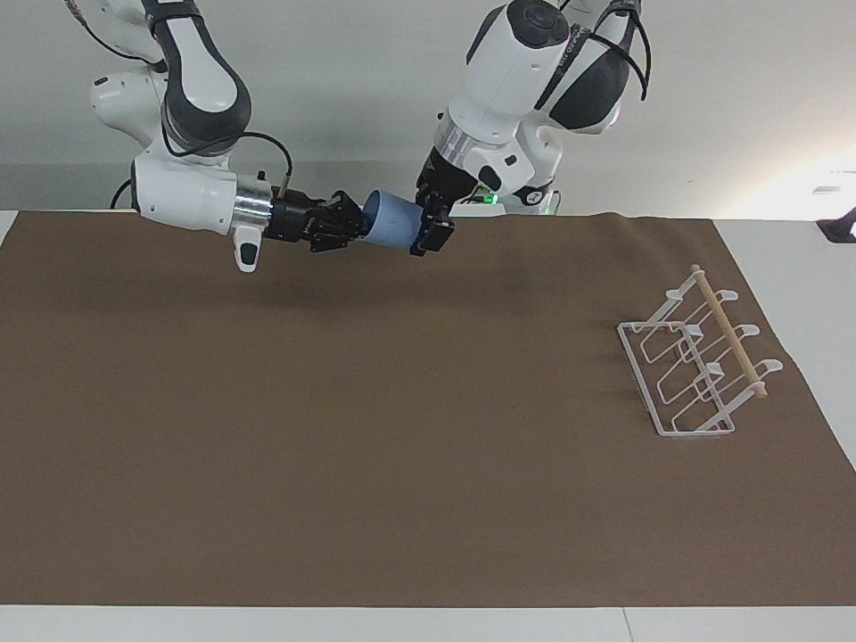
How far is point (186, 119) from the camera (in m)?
0.642
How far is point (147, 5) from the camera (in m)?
0.657
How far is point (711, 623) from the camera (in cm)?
77.6
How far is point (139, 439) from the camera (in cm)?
92.1
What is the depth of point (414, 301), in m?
1.102
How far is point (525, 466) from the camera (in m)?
0.906
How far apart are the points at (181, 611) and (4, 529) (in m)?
0.307
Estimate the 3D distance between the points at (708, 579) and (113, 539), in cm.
88.8
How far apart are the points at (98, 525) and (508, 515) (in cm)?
63.5
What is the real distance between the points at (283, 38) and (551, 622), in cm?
151.4
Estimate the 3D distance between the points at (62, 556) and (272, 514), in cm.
31.1
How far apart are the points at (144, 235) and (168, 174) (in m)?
0.545
